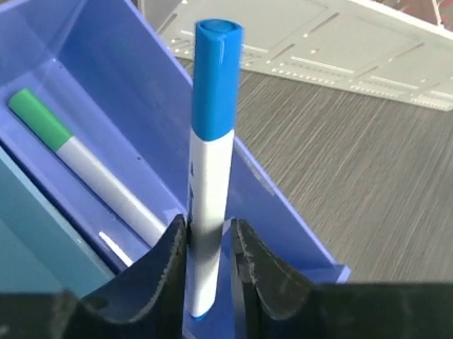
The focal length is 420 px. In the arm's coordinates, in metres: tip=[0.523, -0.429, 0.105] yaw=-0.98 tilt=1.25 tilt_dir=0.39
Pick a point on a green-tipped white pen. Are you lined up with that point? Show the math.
Green-tipped white pen: at (24, 103)
Spot straight below the gripper: (211, 224)
Offset right in the image ~ -0.063 m
Offset up in the image ~ 0.059 m
Image right, in the arm's axes = (cos(yaw), sin(yaw)) = (cos(-0.98), sin(-0.98)) = (0.557, -0.830)
Image up, in the arm's axes = (-sin(yaw), cos(yaw)) = (0.830, 0.557)
Move = offset right * image right + offset up * image up = -0.063 * (0.557, -0.830) + 0.059 * (0.830, 0.557) = (0.014, 0.085) m
Target = tip + move = (0.523, -0.429) + (0.014, 0.085) = (0.537, -0.344) m
Distance to move = sqrt(0.014**2 + 0.085**2) = 0.086 m
Lined up (within 0.02 m)? 0.086 >= 0.02, so no
